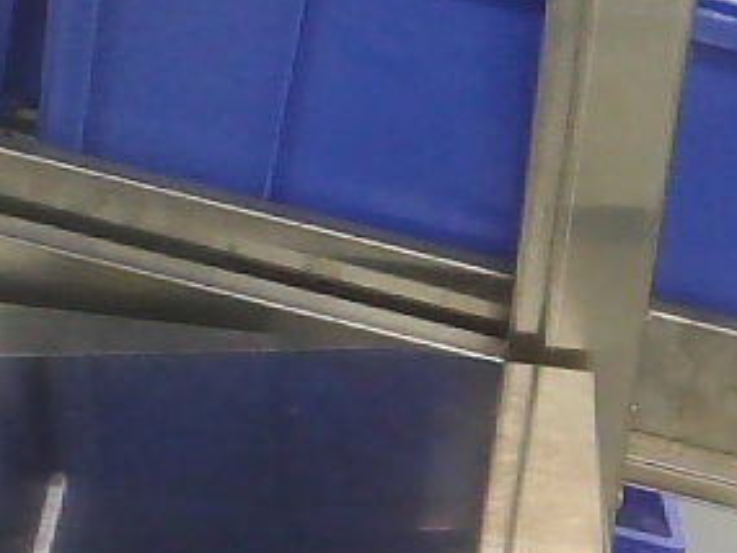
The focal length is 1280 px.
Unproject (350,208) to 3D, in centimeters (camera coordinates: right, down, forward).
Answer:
(-0.9, -3.6, 67.2)

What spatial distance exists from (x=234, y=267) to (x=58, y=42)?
0.146 metres

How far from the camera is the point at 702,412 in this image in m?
0.645

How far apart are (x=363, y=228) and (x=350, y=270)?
0.088 ft

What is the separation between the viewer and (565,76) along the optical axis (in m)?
0.570

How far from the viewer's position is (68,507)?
444 mm

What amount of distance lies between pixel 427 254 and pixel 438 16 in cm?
11.8

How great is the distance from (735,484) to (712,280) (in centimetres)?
11.2

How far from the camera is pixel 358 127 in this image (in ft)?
2.163

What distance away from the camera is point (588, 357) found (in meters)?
0.606

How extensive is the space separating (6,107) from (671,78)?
37.3cm

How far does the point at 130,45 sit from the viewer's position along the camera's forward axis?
2.174 feet

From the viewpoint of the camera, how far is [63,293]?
63.6 centimetres

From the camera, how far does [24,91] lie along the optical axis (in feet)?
2.419

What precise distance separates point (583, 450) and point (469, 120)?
0.203m

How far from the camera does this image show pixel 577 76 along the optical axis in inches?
22.41

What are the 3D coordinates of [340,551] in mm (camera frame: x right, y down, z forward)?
(-10, 94, 435)

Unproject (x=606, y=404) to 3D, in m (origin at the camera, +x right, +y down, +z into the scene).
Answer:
(0.114, 0.062, 0.607)
